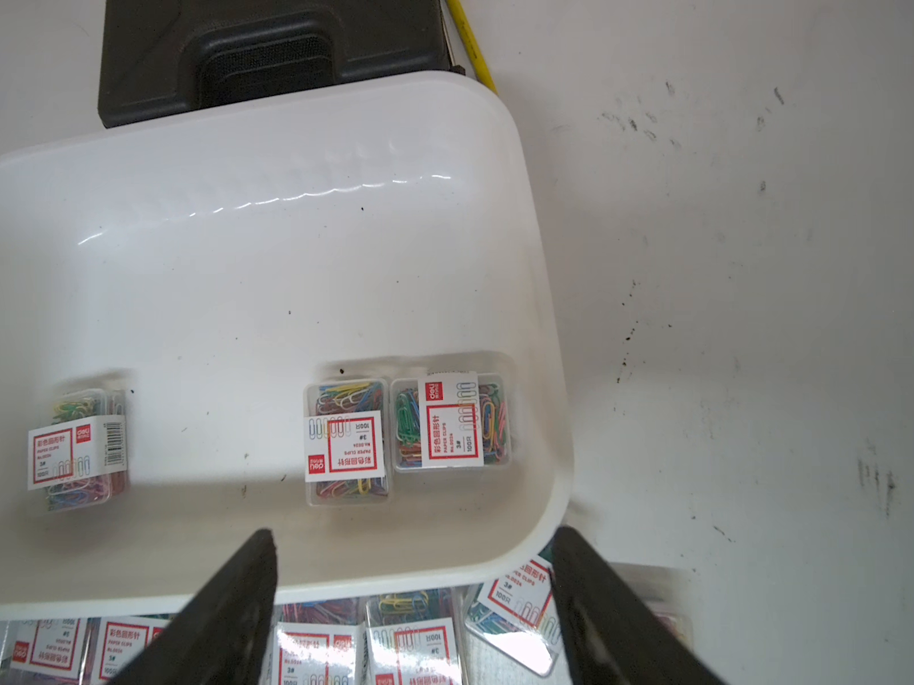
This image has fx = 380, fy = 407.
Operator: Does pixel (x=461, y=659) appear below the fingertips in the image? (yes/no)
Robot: Yes.
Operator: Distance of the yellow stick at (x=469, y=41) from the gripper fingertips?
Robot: 335 millimetres.
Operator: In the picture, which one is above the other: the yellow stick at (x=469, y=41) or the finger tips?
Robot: The yellow stick at (x=469, y=41).
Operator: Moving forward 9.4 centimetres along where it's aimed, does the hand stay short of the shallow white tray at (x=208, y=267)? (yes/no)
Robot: Yes.
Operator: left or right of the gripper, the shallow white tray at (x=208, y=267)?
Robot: Left.
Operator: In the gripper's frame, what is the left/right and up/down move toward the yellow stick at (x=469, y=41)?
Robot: Right 45 millimetres, up 146 millimetres.
